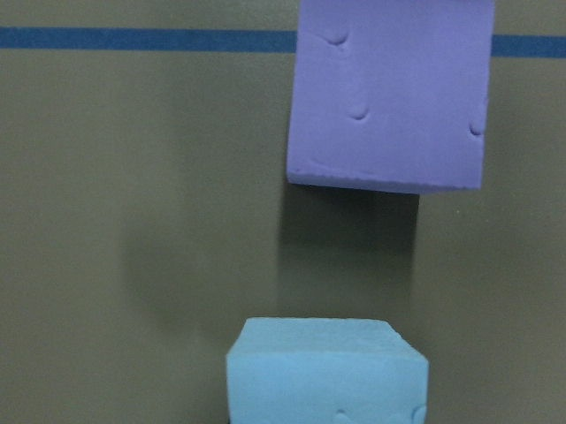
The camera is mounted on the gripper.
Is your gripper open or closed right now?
Can't tell from this view.
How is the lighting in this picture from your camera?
The lighting is rather dim, with soft shadows on the surface.
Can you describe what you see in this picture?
A purple block and a light blue block are on a grey-brown surface with a dark blue stripe running across the top.
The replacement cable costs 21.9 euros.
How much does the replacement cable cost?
The replacement cable costs 21.9 euros.
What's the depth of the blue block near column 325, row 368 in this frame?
It's 11.7 centimeters away.
